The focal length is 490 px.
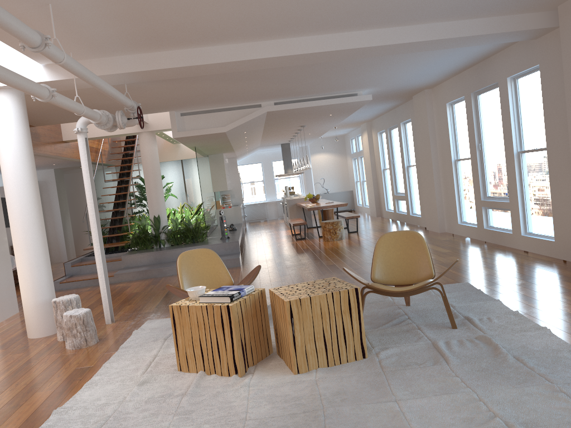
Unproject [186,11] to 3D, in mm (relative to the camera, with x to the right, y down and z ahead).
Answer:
(-809, -1658, 4044)

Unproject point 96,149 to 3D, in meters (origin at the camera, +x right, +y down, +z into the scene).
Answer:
(-4.26, -1.45, 11.13)

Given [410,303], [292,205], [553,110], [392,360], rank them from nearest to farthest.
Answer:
[392,360]
[410,303]
[553,110]
[292,205]

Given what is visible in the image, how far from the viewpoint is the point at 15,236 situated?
5169 millimetres

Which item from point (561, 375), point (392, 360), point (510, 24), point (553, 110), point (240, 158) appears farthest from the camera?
point (240, 158)

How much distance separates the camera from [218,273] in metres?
5.06

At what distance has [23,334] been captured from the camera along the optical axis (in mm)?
5479

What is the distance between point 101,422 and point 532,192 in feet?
19.0

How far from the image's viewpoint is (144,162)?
934 centimetres

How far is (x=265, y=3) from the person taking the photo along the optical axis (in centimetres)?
407

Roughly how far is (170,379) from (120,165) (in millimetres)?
8844

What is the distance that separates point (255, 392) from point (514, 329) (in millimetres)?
2029

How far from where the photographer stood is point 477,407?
2609 millimetres

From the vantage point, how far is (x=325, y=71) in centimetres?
654

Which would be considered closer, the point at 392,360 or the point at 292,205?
the point at 392,360

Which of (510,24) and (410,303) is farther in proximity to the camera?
(510,24)

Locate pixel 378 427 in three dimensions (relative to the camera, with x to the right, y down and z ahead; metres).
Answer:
(0.48, 1.10, 2.55)

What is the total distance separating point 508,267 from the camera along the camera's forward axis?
580cm

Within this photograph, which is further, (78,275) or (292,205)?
(292,205)

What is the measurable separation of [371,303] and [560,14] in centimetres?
361

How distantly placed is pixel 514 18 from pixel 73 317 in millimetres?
5456

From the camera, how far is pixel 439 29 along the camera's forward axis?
17.3 ft

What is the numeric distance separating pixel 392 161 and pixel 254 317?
9465 millimetres
